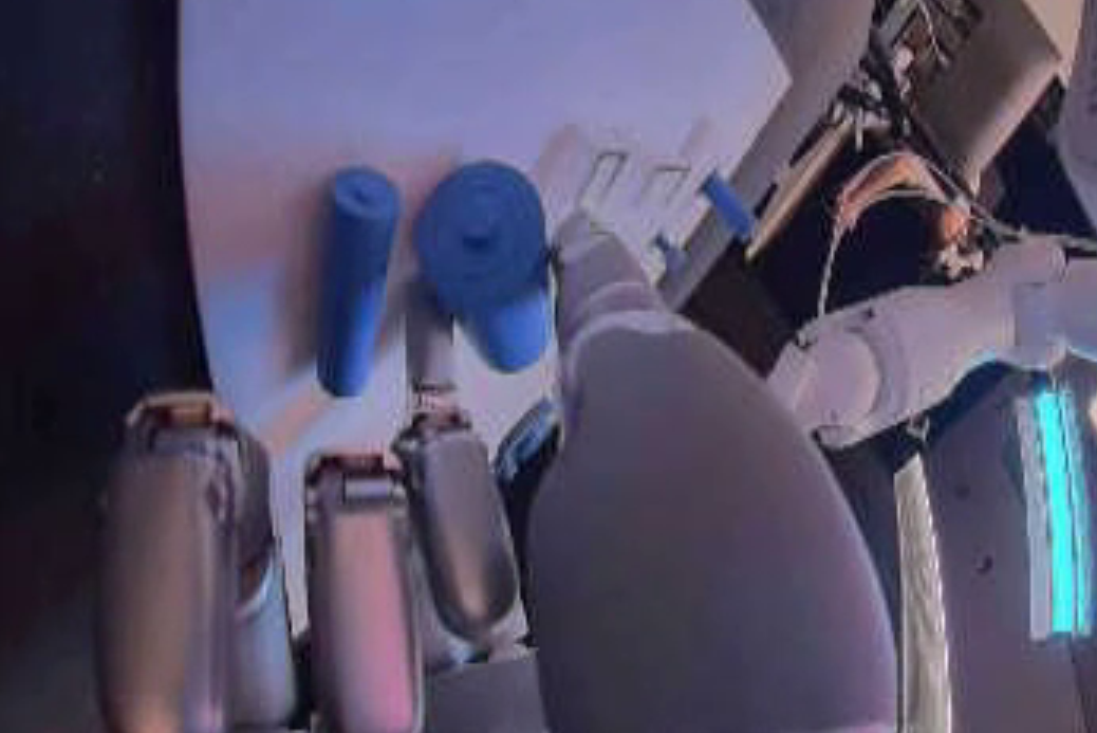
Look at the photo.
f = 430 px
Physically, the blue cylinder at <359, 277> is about 48 mm in length.
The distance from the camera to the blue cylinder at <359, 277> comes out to 82 mm.
